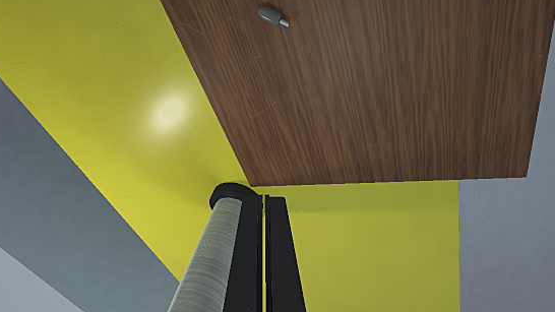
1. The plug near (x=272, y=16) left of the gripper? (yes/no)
no
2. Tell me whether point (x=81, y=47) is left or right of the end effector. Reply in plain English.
The lateral correction needed for point (x=81, y=47) is to the left.
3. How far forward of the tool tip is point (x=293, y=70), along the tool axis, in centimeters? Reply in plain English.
In the pointing direction, the distance still to close between the jaws and point (x=293, y=70) is 27.8 cm.
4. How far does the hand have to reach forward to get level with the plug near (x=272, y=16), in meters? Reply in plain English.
The approach-axis offset between the TCP and the plug near (x=272, y=16) is 0.269 m.
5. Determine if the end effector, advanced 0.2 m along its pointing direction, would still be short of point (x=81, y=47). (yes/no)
yes
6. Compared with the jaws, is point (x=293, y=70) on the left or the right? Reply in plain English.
With the gripper as reference, point (x=293, y=70) sits to the right.
